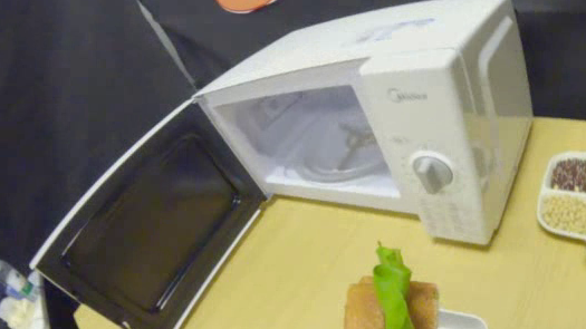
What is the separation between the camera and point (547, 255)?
302mm

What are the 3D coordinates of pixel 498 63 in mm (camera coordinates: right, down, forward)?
(213, -138, 331)

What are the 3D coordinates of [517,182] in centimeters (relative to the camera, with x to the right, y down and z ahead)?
(30.3, 1.8, 41.8)

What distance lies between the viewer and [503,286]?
303 mm

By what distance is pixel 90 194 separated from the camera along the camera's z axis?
0.443 meters

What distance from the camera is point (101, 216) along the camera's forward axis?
45.2 cm

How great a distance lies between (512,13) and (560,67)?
0.541ft

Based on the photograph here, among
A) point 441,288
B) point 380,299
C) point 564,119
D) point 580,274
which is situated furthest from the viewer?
point 564,119

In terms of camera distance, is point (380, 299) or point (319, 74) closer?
point (380, 299)

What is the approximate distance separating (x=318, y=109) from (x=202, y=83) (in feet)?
1.775

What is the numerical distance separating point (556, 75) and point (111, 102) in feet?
3.985

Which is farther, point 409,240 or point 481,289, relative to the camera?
point 409,240

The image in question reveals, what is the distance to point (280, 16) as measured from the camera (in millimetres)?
755

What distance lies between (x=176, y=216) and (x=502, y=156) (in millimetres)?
483

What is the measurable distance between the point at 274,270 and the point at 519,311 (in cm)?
35.2

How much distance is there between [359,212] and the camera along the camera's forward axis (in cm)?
52.8

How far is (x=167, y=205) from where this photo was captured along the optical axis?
54.5cm

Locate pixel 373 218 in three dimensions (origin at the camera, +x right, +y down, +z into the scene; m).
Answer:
(0.116, 0.088, 0.503)

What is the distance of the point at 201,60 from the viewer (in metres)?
1.009

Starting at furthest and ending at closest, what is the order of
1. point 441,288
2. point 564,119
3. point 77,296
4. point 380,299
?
1. point 564,119
2. point 77,296
3. point 441,288
4. point 380,299

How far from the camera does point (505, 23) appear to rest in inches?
14.40

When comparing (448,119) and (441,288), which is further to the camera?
(441,288)

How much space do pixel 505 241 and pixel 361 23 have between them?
407 millimetres
